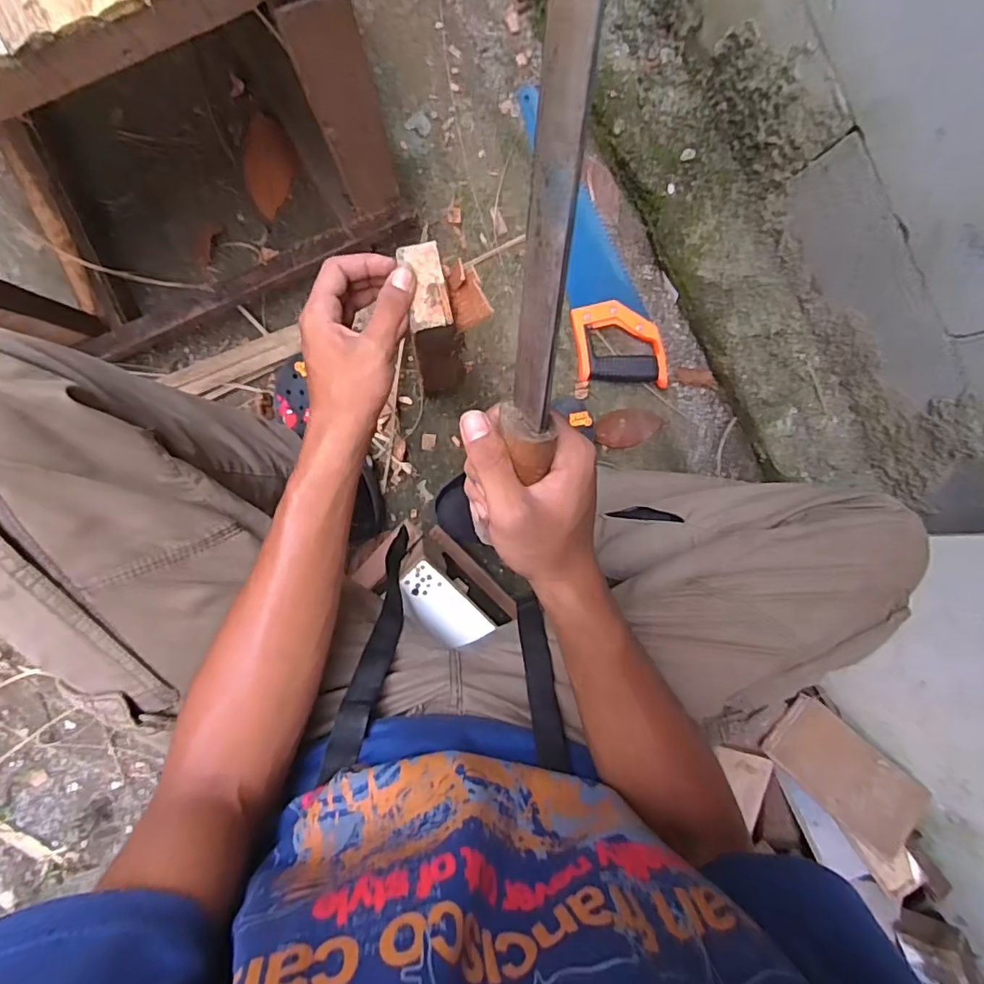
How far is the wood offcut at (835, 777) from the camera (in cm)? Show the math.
Endpoints: (776, 723), (912, 834)
Actual size ≈ 24.6 cm
Size in pixels = √((912 − 776)² + (834 − 723)²) = 176 px
Focal length ≈ 550 px
Depth = focal length × actual size / size in pixels = 550 × 24.6 / 176 = 76.9 cm
